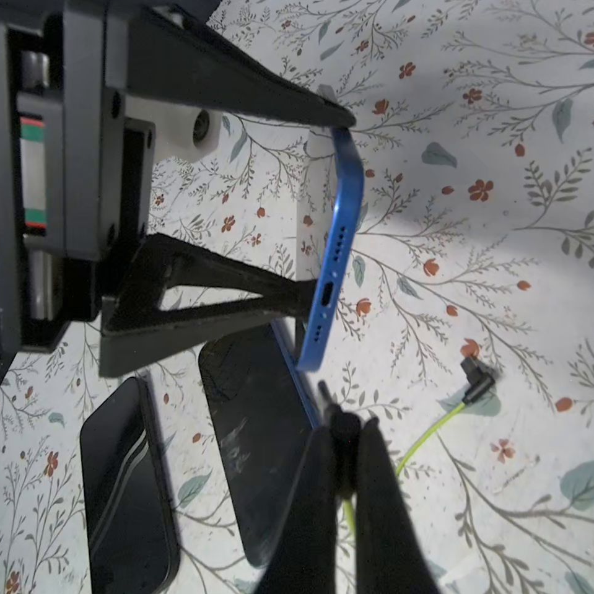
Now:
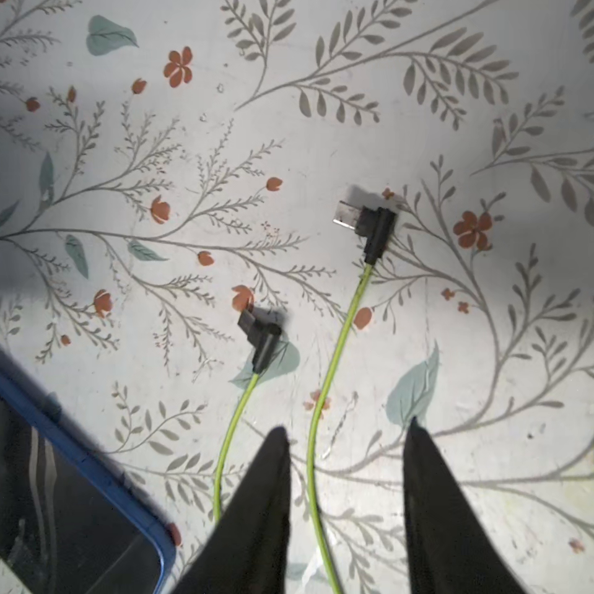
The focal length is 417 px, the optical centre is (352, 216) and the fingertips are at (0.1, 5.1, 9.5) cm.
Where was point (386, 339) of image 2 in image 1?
[578, 429]
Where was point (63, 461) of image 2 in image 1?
[296, 393]
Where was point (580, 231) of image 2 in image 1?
out of view
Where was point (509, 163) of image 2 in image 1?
out of view
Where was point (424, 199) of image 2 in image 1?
out of view
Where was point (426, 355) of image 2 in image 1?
out of view
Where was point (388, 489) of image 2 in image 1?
[542, 546]
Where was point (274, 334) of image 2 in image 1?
[489, 382]
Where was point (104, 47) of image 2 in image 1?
[433, 160]
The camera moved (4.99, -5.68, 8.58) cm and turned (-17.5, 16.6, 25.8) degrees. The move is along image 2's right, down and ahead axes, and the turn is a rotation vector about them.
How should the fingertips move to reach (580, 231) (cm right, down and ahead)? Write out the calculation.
In image 1: out of view, so can't triangulate
Depth by eye ≈ 13.5 cm
Right of the camera = (x - centre x) × depth / focal length = (580 - 352) × 13.5 / 417 = 7.4 cm
Down from the camera = (y - centre y) × depth / focal length = (231 - 216) × 13.5 / 417 = 0.5 cm
From the fingertips = (right, down, depth) - fingertips = (7.4, 0.5, 13.5) - (0.1, 5.1, 9.5) = (7.3, -4.6, 4.0) cm
Would closing now pinch that exact spot? no
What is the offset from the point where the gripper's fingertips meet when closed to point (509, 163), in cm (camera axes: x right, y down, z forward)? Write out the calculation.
In image 1: out of view, so can't triangulate
Depth by eye ≈ 14.2 cm
Right of the camera = (x - centre x) × depth / focal length = (509 - 352) × 14.2 / 417 = 5.3 cm
Down from the camera = (y - centre y) × depth / focal length = (163 - 216) × 14.2 / 417 = -1.8 cm
From the fingertips = (right, down, depth) - fingertips = (5.3, -1.8, 14.2) - (0.1, 5.1, 9.5) = (5.2, -6.9, 4.7) cm
Would closing now pinch that exact spot? no
